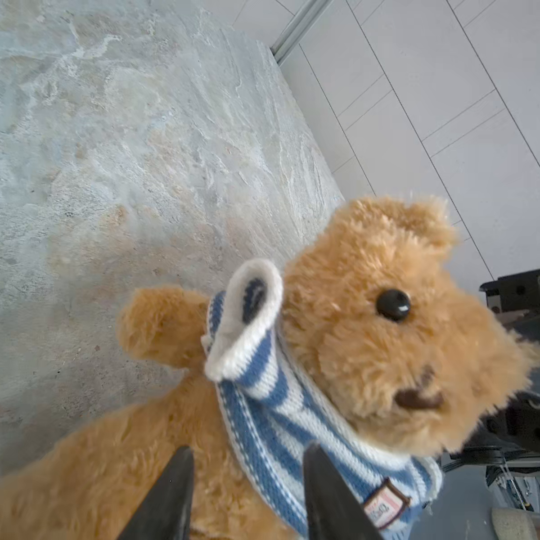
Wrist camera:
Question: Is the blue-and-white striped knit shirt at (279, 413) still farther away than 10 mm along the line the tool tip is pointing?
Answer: yes

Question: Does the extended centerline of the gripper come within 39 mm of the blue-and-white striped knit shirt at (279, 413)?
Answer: yes

